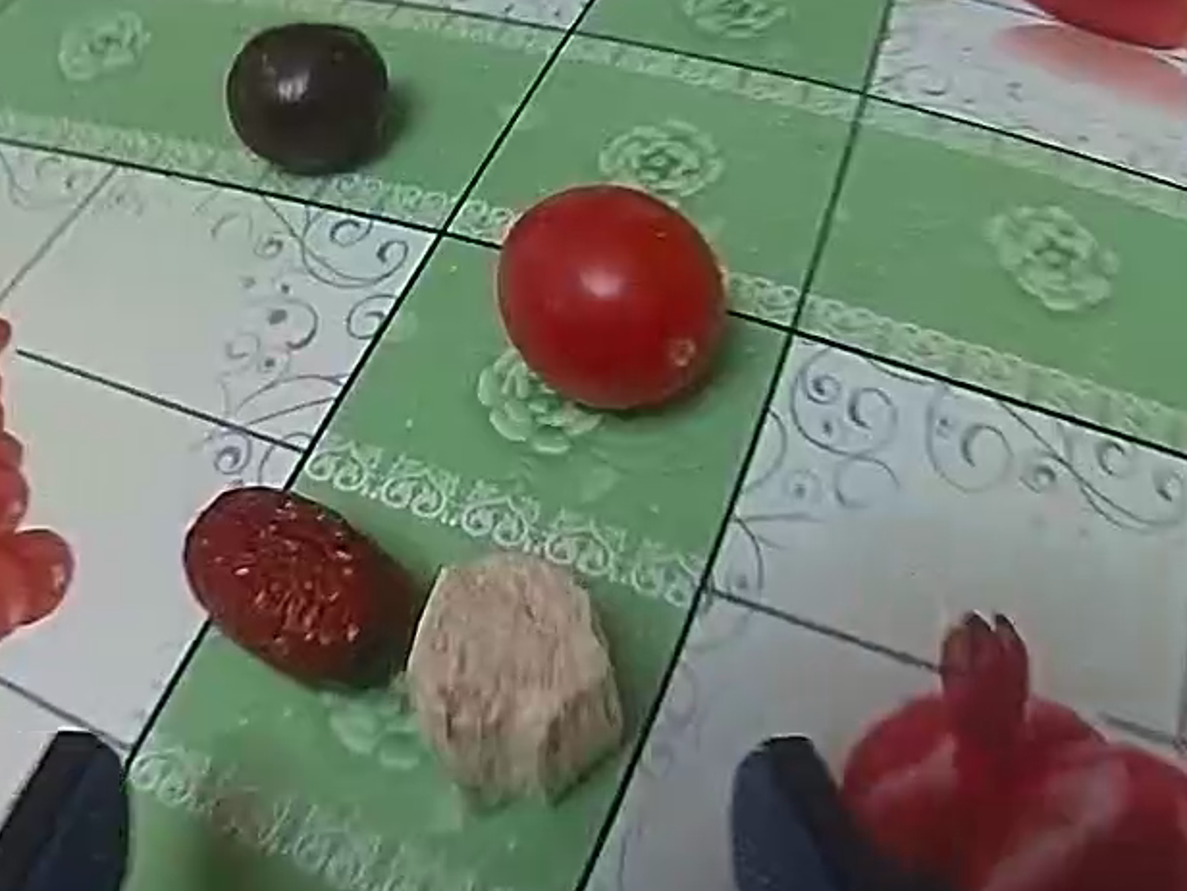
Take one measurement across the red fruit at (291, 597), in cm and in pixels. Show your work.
True size ≈ 2.0 cm
Opposite edges: (253, 655), (344, 518)
Size in the image = sqrt((344 - 253)^2 + (655 - 518)^2) = 164 px
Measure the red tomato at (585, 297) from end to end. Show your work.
True size ≈ 3.0 cm
Opposite edges: (498, 297), (725, 297)
Size in the image = 725 - 498 = 227 px
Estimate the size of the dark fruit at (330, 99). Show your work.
True size ≈ 2.8 cm
Opposite edges: (226, 99), (388, 99)
Size in the image = 388 - 226 = 162 px
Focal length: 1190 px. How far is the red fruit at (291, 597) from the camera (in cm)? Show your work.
Distance = focal length * true size / size in the image = 1190 * 2.0 / 164 = 14.5 cm
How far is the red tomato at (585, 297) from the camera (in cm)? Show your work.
Distance = focal length * true size / size in the image = 1190 * 3.0 / 227 = 15.7 cm
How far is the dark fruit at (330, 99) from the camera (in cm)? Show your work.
Distance = focal length * true size / size in the image = 1190 * 2.8 / 162 = 20.6 cm
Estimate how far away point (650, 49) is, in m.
0.214
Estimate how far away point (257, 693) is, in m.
0.148
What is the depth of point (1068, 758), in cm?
12.7
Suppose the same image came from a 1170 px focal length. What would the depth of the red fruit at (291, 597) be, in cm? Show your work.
Distance = focal length * true size / size in the image = 1170 * 2.0 / 164 = 14.3 cm
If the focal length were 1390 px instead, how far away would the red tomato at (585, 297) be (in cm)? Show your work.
Distance = focal length * true size / size in the image = 1390 * 3.0 / 227 = 18.4 cm
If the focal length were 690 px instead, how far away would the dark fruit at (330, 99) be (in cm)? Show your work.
Distance = focal length * true size / size in the image = 690 * 2.8 / 162 = 11.9 cm
